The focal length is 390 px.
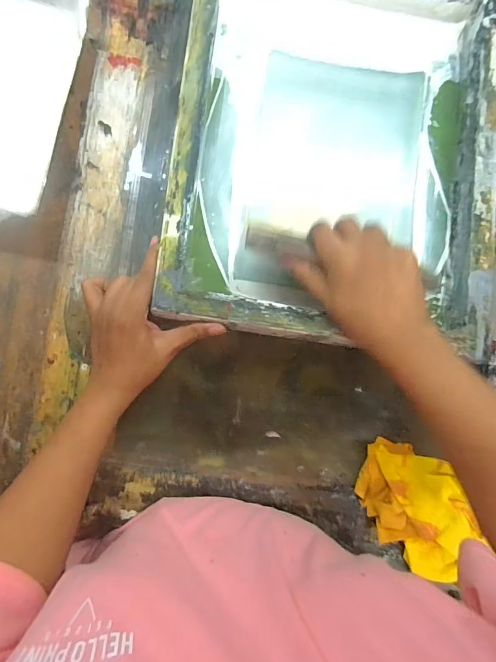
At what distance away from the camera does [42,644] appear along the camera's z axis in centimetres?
21.2

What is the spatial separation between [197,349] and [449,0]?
1.748 feet

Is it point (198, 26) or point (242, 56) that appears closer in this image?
point (198, 26)

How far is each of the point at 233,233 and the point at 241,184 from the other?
0.194 ft

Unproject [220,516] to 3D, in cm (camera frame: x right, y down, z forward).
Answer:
(-2.8, 18.3, 37.9)

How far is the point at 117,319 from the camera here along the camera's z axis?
0.370 meters

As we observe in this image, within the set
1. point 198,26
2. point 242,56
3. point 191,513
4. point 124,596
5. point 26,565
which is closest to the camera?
point 124,596

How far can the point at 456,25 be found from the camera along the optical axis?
517 mm

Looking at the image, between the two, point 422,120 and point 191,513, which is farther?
point 422,120

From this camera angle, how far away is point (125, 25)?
47.8 cm

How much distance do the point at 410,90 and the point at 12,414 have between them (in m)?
0.595

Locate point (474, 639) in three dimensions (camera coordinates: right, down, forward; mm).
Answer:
(130, 178, 229)

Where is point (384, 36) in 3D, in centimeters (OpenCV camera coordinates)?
(16.6, -36.2, 51.8)

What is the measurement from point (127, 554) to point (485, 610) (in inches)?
9.90

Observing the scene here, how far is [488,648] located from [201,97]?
19.96 inches

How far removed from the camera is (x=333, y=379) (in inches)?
25.44

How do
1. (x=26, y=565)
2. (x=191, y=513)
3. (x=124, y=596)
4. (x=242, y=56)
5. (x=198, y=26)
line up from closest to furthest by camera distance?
(x=124, y=596)
(x=26, y=565)
(x=191, y=513)
(x=198, y=26)
(x=242, y=56)

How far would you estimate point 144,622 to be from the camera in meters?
0.225

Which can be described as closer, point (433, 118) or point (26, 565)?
point (26, 565)

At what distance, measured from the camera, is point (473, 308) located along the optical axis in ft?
1.428

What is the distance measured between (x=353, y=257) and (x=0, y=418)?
0.403 meters

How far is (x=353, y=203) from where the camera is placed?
481 mm

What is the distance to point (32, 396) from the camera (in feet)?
1.372
